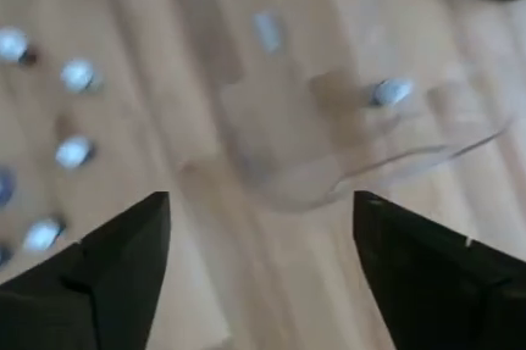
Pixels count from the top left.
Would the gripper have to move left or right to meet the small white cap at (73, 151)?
left

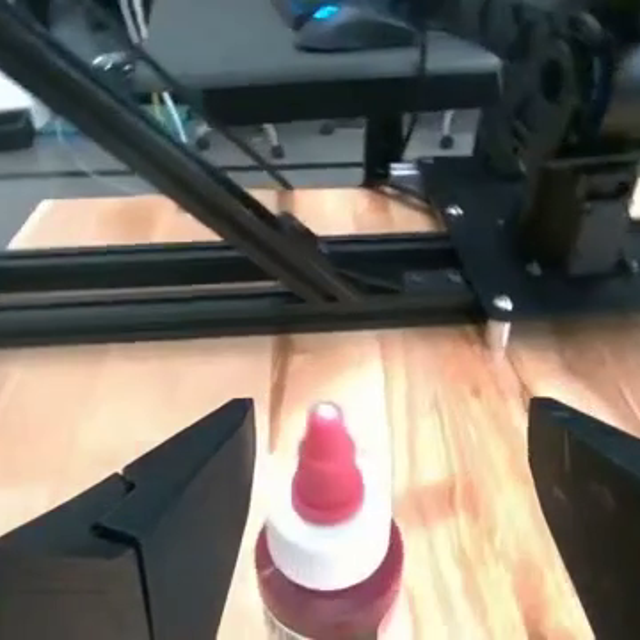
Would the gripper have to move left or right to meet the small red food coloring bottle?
left

